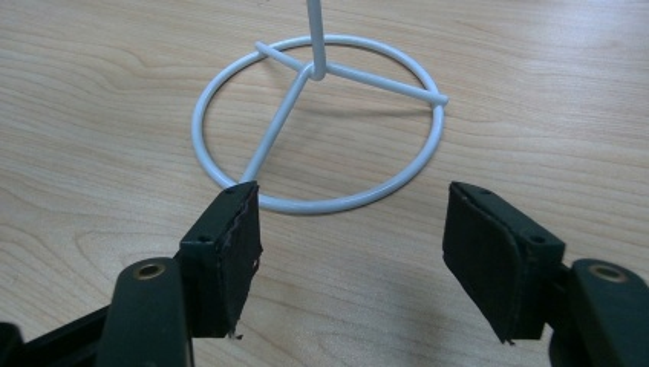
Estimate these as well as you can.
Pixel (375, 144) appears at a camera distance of 16.9 cm.
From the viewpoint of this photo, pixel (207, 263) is 6.6 cm away.
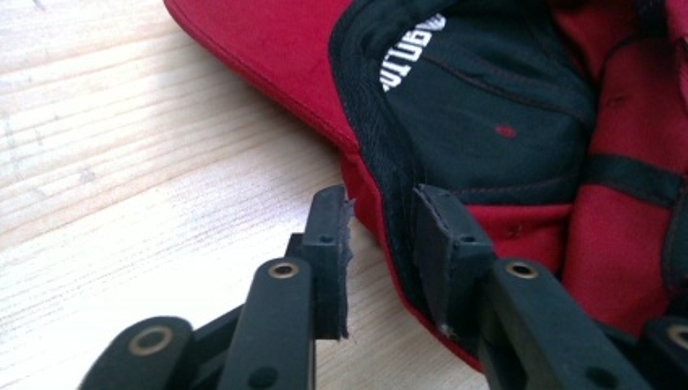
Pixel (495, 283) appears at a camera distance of 6.7 cm.
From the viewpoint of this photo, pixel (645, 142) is 14.4 cm away.
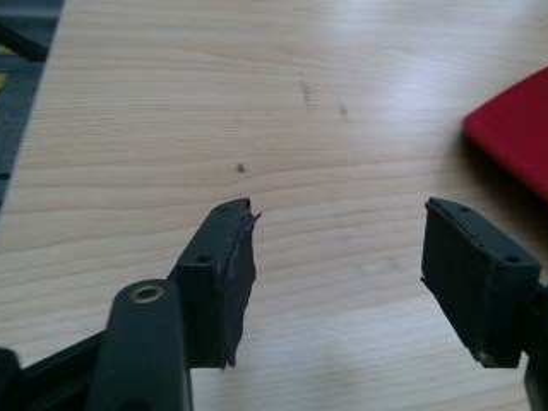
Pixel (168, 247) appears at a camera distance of 16.4 cm.
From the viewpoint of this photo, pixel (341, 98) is 22.9 cm away.
